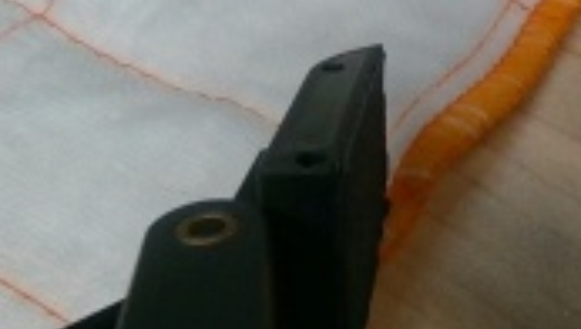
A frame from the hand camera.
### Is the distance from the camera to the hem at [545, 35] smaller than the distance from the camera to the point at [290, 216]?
no

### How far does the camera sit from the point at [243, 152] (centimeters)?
13.5 cm

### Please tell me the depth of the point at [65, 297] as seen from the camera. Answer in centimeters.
13.3 cm

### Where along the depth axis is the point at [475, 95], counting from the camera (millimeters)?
126 mm

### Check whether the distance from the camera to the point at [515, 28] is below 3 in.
no

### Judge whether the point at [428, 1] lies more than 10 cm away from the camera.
yes

